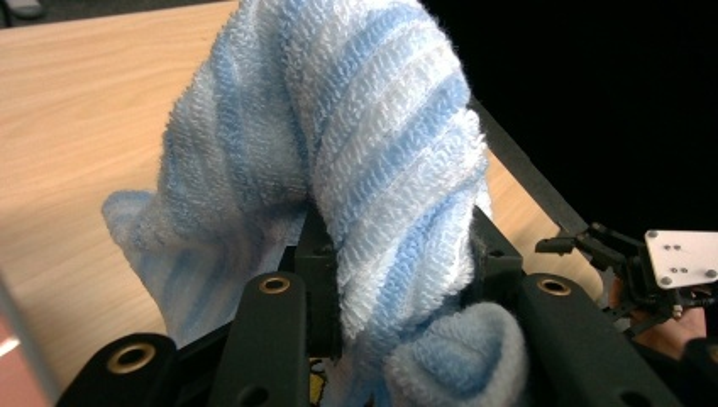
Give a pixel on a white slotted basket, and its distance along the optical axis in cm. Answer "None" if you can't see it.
None
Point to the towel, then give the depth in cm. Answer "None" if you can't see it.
(373, 160), 8 centimetres
